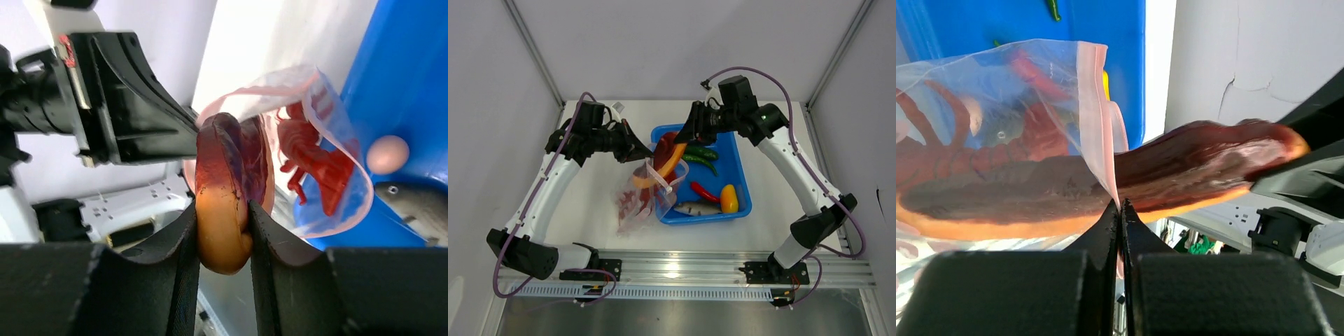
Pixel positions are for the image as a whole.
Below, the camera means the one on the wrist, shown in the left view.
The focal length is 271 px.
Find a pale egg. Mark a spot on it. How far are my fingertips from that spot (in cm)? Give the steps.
Where the fingertips would meet: at (225, 194), depth ≈ 14.9 cm
Pale egg: at (387, 154), depth ≈ 35.6 cm
Ahead = object depth - fingertip depth = 35.6 - 14.9 = 20.7 cm
Right of the fingertips ≈ 21.4 cm
Down from the fingertips ≈ -2.9 cm
Distance = √(ahead² + right² + down²) = √(20.7² + 21.4² + (-2.9)²) = 29.9 cm
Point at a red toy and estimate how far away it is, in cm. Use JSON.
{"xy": [315, 157], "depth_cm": 26.4}
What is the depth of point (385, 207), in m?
0.400
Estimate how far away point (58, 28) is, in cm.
17.9
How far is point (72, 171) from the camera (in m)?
0.720
